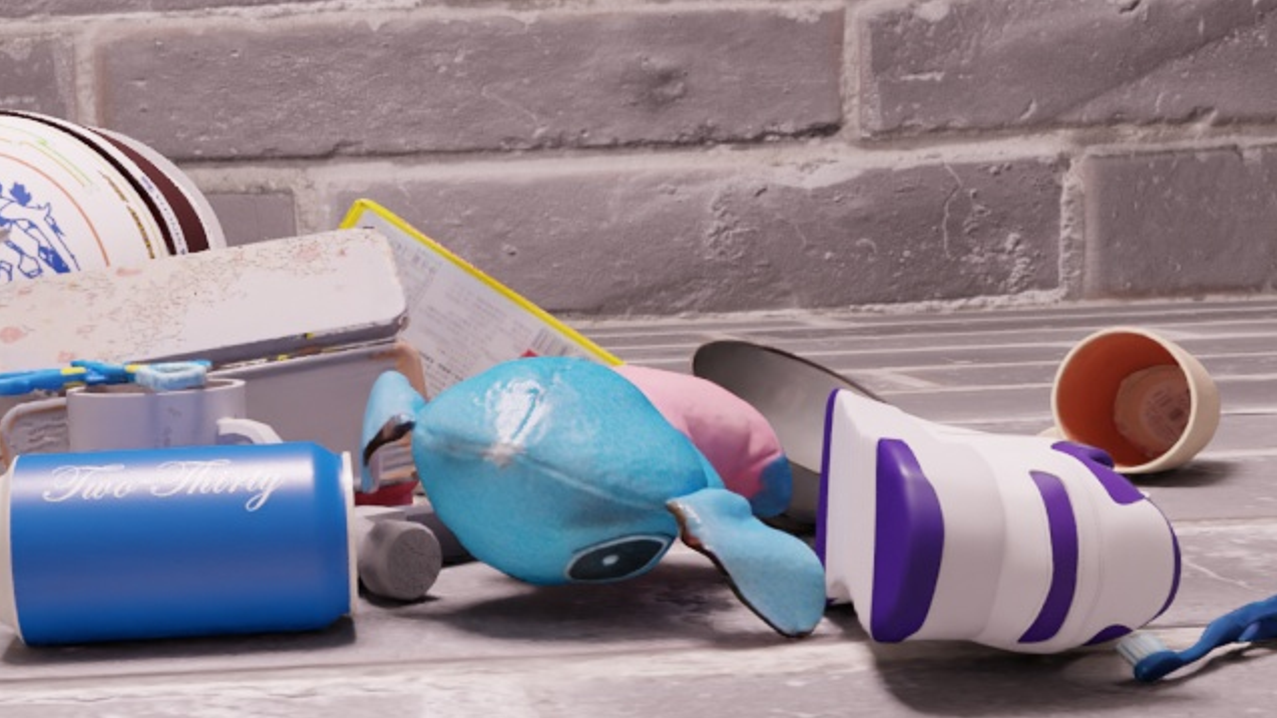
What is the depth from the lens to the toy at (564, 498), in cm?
79.9
